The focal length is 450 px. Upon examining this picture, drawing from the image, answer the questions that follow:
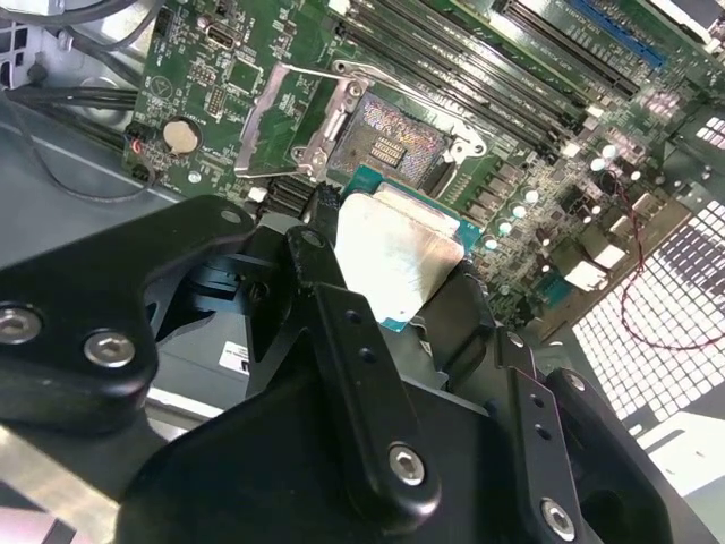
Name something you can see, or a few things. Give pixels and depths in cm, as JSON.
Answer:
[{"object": "cpu cover", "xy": [263, 107], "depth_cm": 20.6}]

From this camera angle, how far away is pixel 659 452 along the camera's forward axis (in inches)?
8.58

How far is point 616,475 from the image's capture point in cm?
9.1

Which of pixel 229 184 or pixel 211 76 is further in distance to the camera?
pixel 229 184

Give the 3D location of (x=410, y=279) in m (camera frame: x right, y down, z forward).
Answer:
(0.017, 0.003, 0.148)

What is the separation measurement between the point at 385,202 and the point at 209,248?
6.0 cm

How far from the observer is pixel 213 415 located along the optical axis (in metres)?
0.186

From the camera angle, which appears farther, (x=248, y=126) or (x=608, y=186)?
(x=608, y=186)

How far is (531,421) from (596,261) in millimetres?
231

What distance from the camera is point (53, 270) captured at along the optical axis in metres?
0.066

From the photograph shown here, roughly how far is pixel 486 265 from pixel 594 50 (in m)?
0.145

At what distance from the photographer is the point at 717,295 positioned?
0.730 feet

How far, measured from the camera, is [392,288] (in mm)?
150

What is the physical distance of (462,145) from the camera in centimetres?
26.3

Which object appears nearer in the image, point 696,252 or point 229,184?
point 696,252

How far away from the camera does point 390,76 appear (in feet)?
0.807

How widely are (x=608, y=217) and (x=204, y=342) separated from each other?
0.836ft

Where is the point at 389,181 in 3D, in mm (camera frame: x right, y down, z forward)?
(9, -26, 133)
